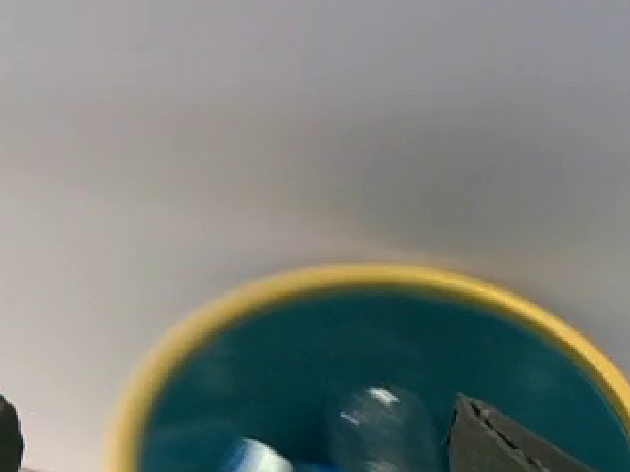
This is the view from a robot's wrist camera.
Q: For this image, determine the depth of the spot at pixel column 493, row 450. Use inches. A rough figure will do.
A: Somewhere near 5 in.
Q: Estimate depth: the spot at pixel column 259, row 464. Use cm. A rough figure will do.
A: Close to 45 cm.
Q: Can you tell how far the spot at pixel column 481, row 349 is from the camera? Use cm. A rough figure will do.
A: Looks like 45 cm.
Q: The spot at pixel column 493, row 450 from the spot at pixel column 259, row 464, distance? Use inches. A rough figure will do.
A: My estimate is 14 in.
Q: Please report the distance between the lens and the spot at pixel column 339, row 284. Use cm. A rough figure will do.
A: Its depth is about 46 cm.
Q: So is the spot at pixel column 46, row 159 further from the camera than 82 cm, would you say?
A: nope
